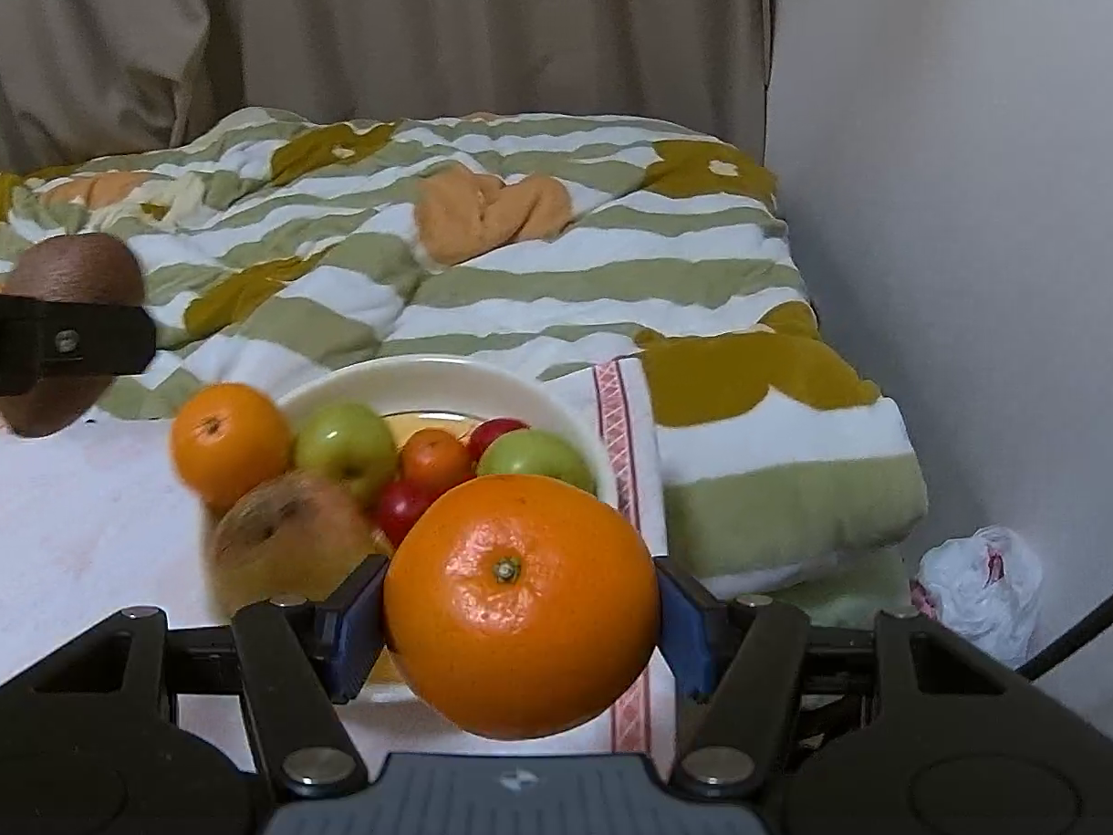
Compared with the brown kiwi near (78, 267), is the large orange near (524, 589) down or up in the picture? down
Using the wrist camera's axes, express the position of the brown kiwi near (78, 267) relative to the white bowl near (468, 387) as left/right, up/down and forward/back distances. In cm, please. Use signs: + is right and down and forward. [-9.3, -2.7, -22.0]
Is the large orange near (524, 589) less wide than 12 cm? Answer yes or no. yes
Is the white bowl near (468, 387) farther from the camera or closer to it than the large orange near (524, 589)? farther
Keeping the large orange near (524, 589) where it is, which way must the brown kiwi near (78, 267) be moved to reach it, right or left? right
